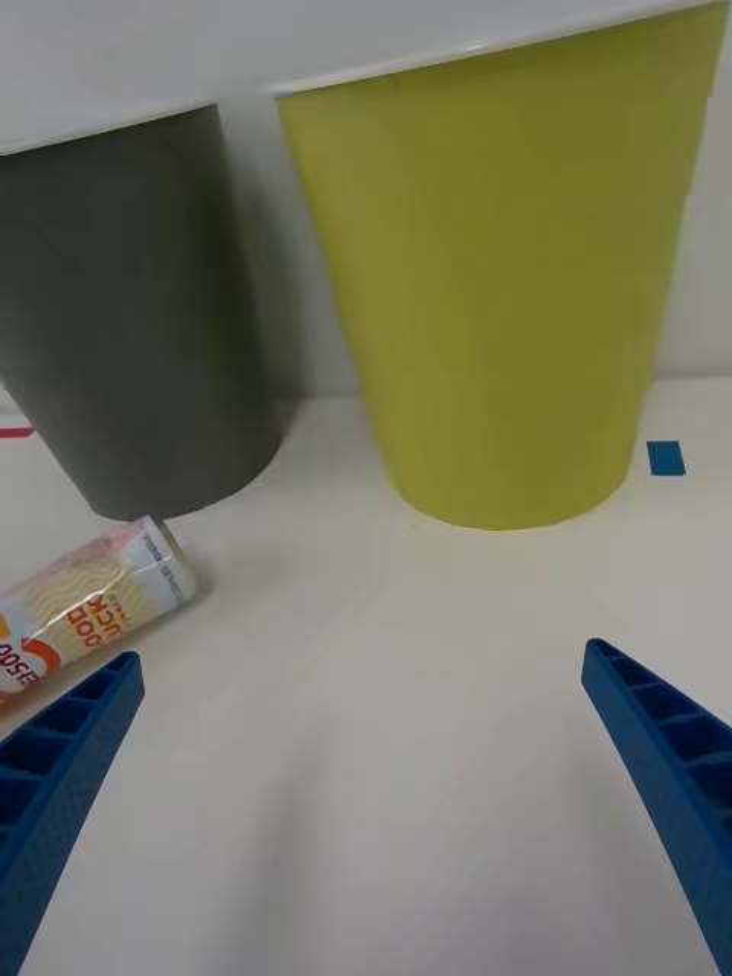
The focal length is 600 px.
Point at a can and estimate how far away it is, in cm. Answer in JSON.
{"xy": [90, 607], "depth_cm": 29.4}
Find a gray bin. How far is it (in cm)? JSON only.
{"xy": [147, 330], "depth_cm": 33.4}
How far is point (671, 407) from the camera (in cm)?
41.4
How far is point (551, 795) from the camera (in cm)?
22.2
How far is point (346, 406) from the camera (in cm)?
49.5
